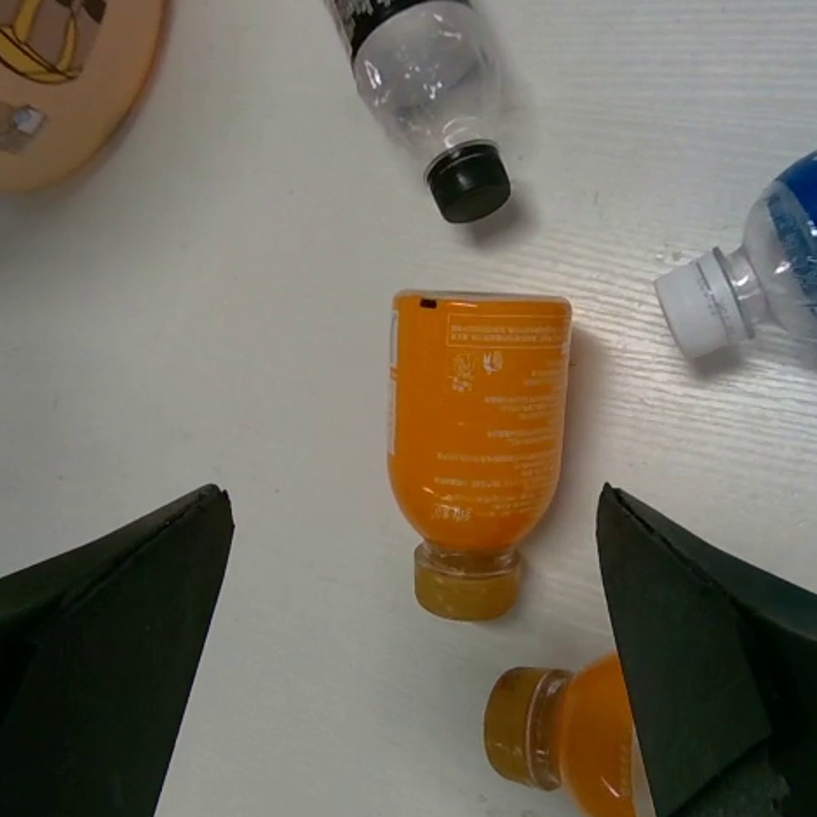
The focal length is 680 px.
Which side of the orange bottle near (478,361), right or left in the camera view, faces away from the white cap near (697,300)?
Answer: left
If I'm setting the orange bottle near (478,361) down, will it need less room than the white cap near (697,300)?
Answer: no
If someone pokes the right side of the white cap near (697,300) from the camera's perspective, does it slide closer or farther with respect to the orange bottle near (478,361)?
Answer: closer
